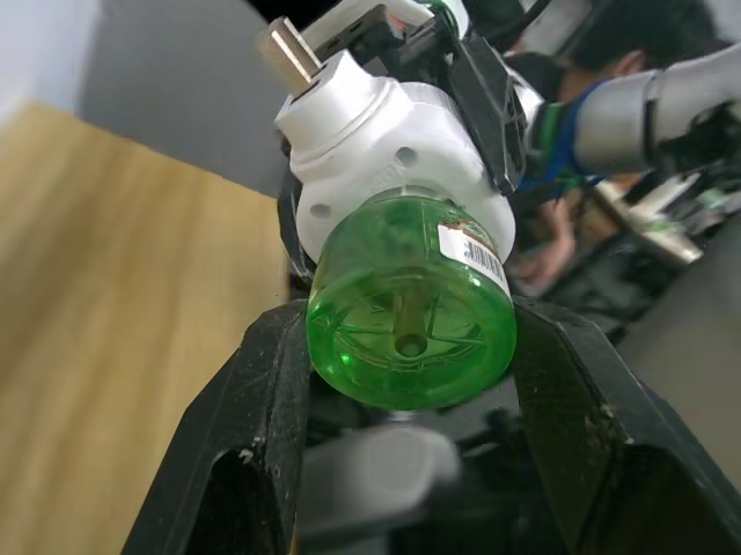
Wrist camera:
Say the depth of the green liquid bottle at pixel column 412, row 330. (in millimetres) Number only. 91
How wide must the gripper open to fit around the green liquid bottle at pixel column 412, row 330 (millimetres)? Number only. 39
